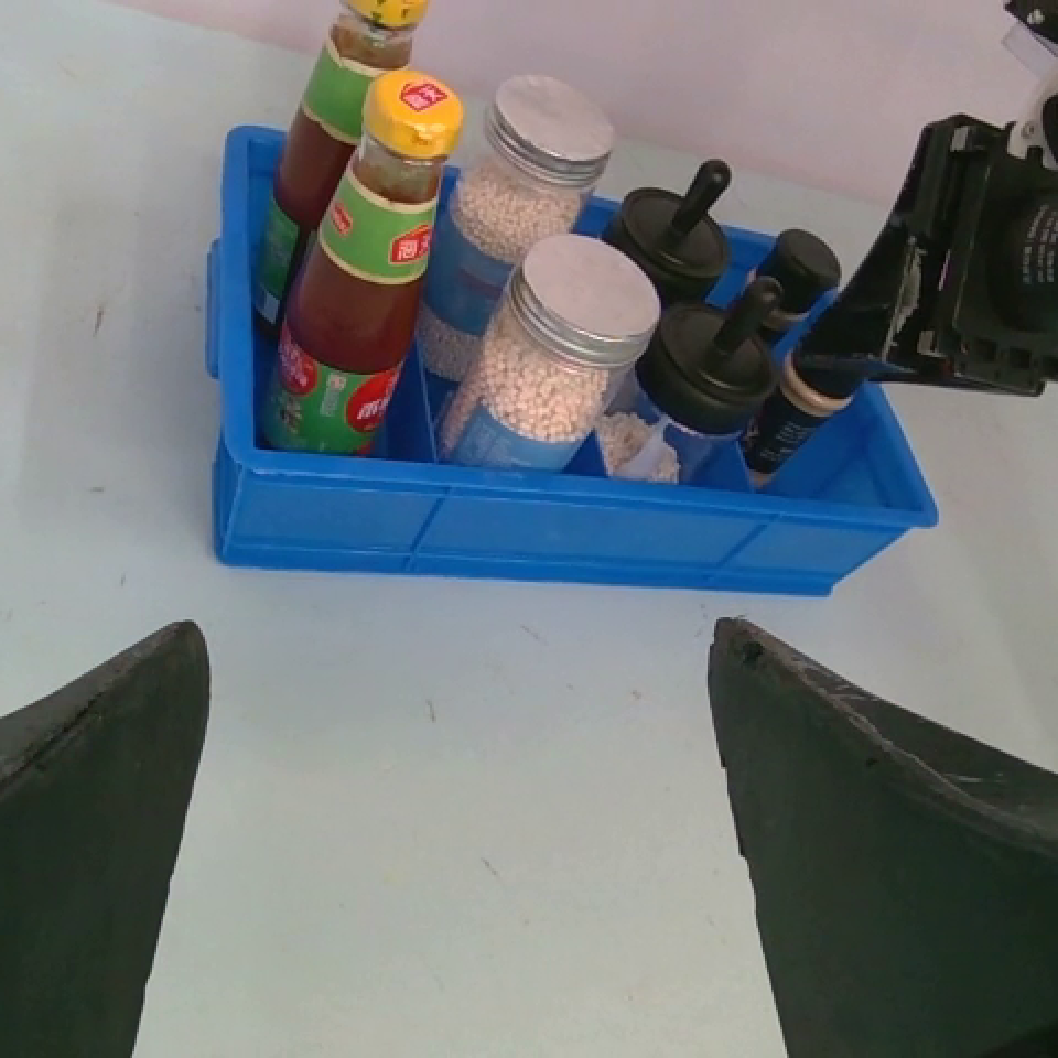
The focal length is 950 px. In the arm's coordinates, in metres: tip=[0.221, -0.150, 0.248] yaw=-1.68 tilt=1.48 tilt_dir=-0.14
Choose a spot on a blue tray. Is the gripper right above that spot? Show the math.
Blue tray: pixel (395, 512)
Spot straight below the gripper: (234, 939)
Offset right in the picture ≈ 0.039 m
Offset up in the picture ≈ 0.160 m
Picture right, in the arm's axes = (cos(yaw), sin(yaw)) = (cos(-1.68), sin(-1.68)) = (-0.109, -0.994)
Picture up, in the arm's axes = (-sin(yaw), cos(yaw)) = (0.994, -0.109)
Move = offset right × picture right + offset up × picture up = 0.039 × (-0.109, -0.994) + 0.160 × (0.994, -0.109) = (0.155, -0.056) m
Target = tip + move = (0.221, -0.150) + (0.155, -0.056) = (0.376, -0.206) m
Distance to move = √(0.155² + (-0.056)²) = 0.165 m
Lined up (within 0.02 m)? 0.165 ≥ 0.02, so no
